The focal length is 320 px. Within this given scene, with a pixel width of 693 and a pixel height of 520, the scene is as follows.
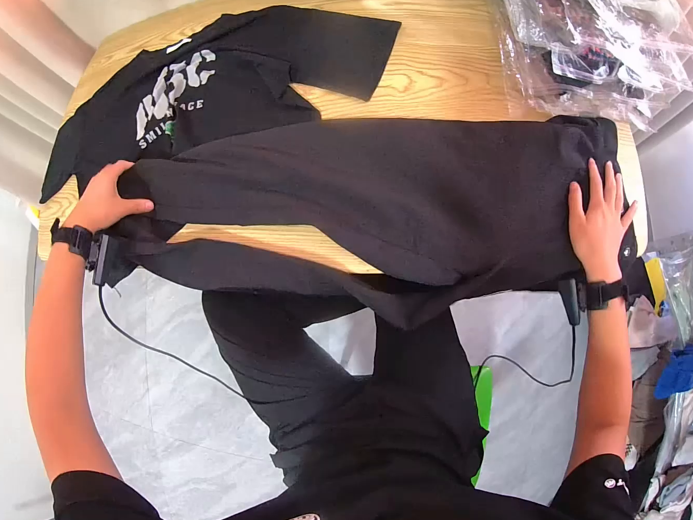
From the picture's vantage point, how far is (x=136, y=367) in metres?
1.216

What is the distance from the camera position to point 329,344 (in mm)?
1123

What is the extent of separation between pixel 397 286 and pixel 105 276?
38.8 centimetres

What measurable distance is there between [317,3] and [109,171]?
466 millimetres

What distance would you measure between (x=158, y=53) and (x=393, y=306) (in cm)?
66.1

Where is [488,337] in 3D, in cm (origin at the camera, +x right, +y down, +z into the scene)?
(49.6, 28.2, 101.9)

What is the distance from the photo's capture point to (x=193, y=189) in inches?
15.55

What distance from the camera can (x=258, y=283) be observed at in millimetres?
395

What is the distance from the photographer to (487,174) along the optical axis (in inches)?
14.44

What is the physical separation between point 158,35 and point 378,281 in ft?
2.314

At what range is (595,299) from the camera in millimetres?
315

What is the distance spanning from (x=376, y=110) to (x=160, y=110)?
1.185 ft

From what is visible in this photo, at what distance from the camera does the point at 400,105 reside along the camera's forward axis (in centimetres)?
40.8

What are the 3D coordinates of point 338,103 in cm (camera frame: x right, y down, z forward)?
(-1.1, -22.1, 41.5)

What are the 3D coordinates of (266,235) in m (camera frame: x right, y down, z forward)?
(-0.100, -0.030, 0.388)

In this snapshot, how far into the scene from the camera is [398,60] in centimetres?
41.6

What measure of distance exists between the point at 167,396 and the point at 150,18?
1.419 m

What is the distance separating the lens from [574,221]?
34.2 centimetres
